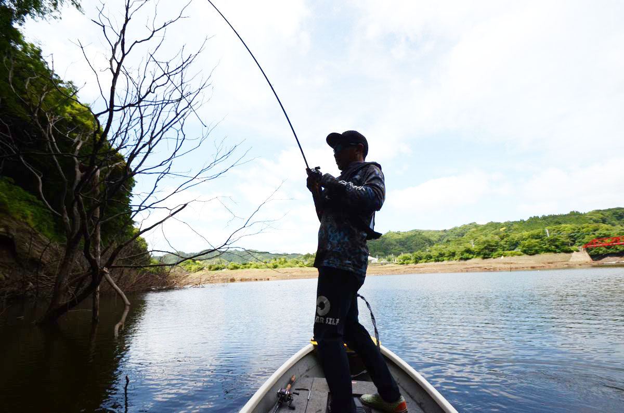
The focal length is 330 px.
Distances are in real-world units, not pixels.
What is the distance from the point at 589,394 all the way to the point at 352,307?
4.68 meters

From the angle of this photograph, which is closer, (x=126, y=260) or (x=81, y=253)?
(x=81, y=253)

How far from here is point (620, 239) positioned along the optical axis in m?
58.2

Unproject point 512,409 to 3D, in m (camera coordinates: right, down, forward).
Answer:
(2.56, 2.59, 4.16)

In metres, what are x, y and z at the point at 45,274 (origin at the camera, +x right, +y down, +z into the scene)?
(-7.31, 1.88, 8.94)

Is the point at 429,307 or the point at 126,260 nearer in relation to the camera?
the point at 429,307

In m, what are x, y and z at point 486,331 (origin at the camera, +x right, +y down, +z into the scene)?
(5.02, 3.60, 9.38)

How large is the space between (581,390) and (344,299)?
16.4ft

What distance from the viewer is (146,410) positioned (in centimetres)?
403

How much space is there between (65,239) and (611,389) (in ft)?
55.9

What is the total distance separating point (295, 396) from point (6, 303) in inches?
665

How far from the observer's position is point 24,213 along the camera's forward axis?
36.4 feet

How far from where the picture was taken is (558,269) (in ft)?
168

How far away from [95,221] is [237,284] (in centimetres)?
4284

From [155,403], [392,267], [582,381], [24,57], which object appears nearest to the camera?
[155,403]

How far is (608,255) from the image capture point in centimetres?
5934

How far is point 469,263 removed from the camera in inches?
2670

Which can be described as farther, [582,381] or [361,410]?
[582,381]

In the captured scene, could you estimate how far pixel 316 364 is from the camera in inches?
157

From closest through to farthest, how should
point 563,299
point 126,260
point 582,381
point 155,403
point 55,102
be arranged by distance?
point 155,403
point 582,381
point 55,102
point 563,299
point 126,260

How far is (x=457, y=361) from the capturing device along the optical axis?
641 cm

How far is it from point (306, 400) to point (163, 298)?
71.5 ft

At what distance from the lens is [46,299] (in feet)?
45.9
